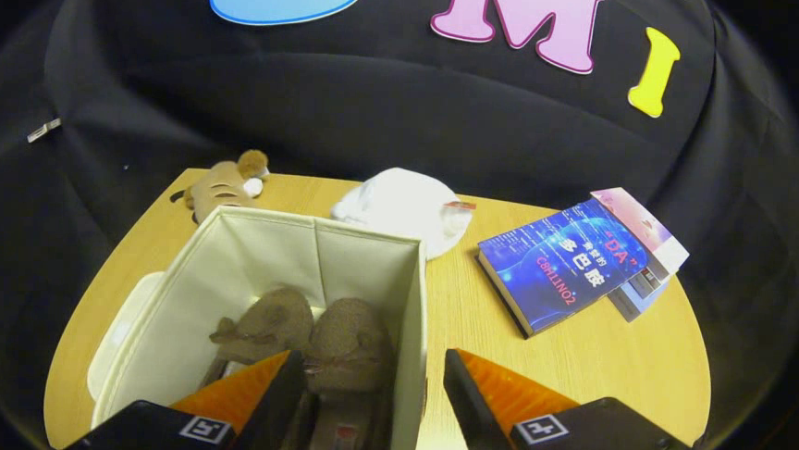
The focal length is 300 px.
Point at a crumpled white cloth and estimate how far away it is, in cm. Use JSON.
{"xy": [406, 206], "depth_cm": 34.8}
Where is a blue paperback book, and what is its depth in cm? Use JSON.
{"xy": [568, 261], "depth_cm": 37.5}
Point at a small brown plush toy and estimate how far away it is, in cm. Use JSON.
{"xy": [227, 185], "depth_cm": 45.0}
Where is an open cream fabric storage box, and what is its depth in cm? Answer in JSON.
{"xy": [355, 261], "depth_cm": 25.8}
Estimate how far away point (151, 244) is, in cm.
42.7
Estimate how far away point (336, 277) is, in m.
0.278
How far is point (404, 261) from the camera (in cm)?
24.7
